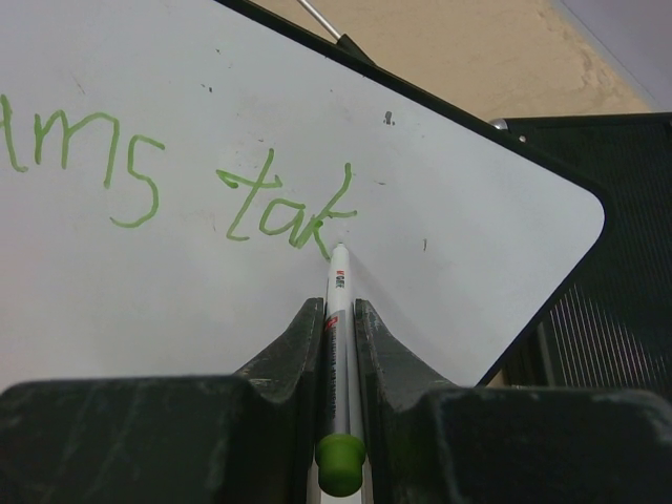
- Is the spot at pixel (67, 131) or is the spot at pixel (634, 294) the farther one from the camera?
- the spot at pixel (634, 294)
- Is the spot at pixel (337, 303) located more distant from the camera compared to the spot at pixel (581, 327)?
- no
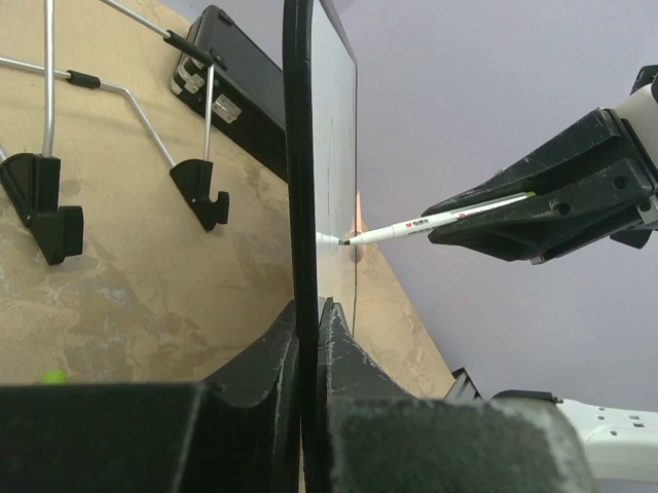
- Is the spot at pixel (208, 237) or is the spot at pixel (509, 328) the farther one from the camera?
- the spot at pixel (509, 328)
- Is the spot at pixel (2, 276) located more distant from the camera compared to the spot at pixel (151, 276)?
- no
